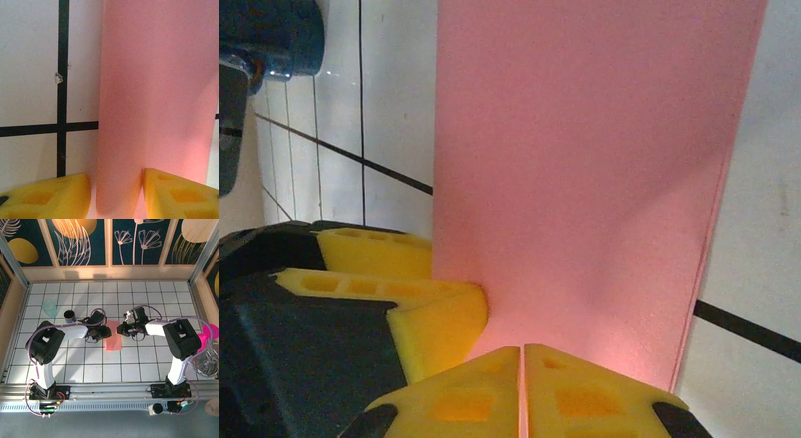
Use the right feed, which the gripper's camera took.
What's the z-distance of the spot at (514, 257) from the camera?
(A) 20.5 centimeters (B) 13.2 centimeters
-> (B) 13.2 centimeters
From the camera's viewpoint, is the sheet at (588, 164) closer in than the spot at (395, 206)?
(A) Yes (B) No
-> (A) Yes
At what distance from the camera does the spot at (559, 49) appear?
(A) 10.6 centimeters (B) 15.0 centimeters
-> (A) 10.6 centimeters
